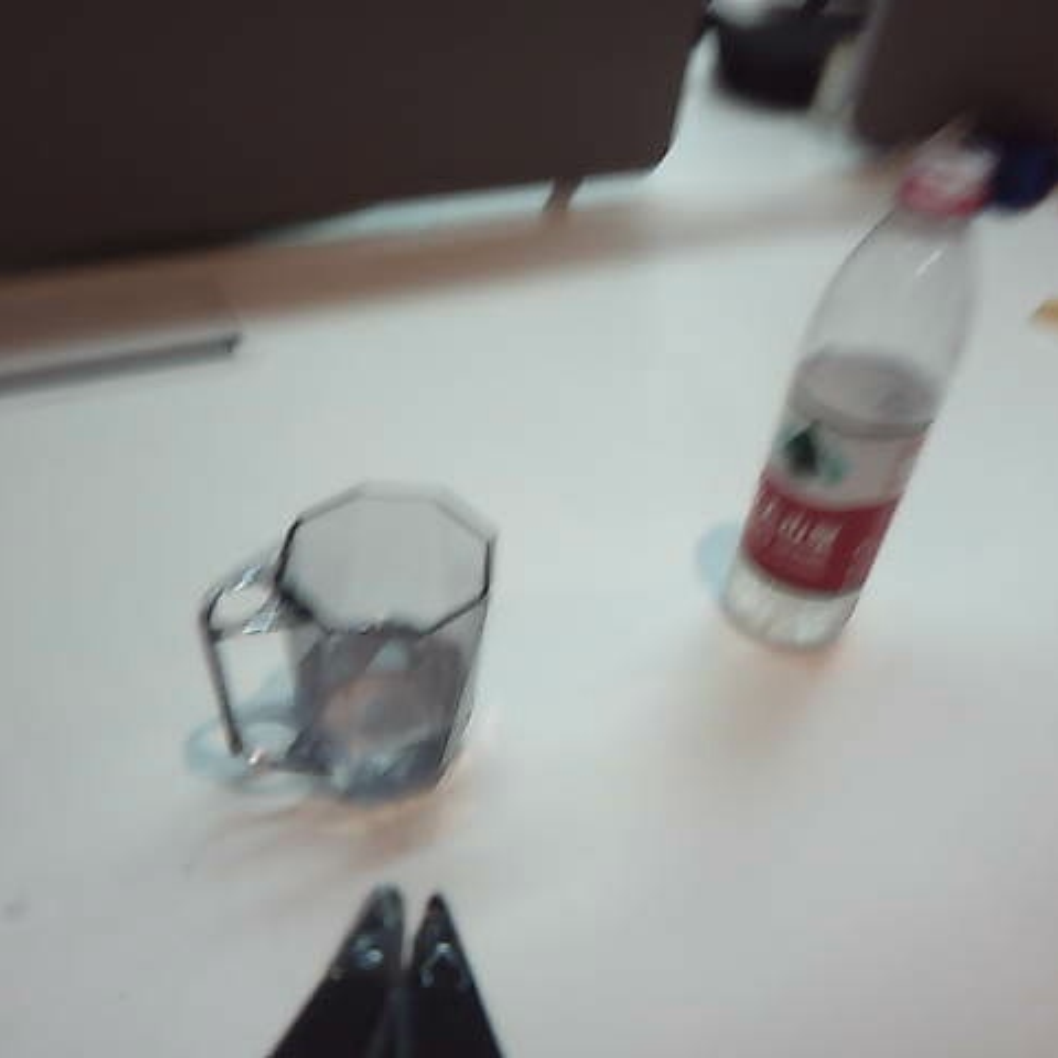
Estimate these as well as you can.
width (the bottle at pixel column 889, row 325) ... 5.8 cm
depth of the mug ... 41.4 cm
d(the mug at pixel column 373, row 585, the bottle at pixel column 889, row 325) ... 23.1 cm
